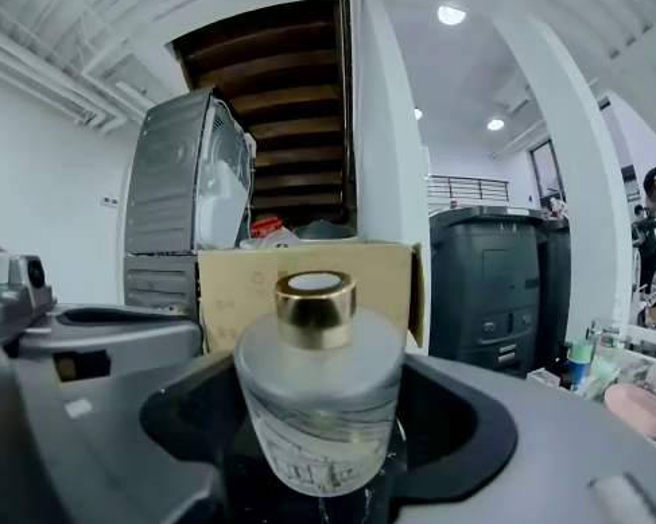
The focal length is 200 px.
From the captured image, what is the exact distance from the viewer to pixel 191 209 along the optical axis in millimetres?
730

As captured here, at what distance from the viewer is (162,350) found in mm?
89

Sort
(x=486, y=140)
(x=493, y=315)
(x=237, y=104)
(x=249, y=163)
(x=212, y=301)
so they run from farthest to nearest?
(x=486, y=140)
(x=237, y=104)
(x=249, y=163)
(x=493, y=315)
(x=212, y=301)

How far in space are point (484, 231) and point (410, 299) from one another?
54.3 cm

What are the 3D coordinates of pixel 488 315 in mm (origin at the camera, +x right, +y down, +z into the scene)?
(638, 218, 681)

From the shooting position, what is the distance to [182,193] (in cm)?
72.8

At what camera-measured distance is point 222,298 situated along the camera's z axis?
44.8 cm

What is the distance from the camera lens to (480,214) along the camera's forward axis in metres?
0.677

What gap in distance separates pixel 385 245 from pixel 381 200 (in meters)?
0.587

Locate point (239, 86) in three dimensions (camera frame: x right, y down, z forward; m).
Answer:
(-0.714, -1.411, 1.243)

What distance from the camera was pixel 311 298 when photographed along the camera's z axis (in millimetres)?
64

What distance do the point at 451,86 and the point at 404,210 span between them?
4.735 metres

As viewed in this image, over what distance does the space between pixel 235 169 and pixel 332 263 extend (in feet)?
3.059

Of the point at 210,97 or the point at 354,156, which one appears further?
the point at 354,156

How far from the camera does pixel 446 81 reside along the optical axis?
2882 millimetres

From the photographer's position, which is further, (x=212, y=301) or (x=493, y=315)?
(x=493, y=315)

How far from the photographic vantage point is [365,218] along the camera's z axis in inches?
63.68
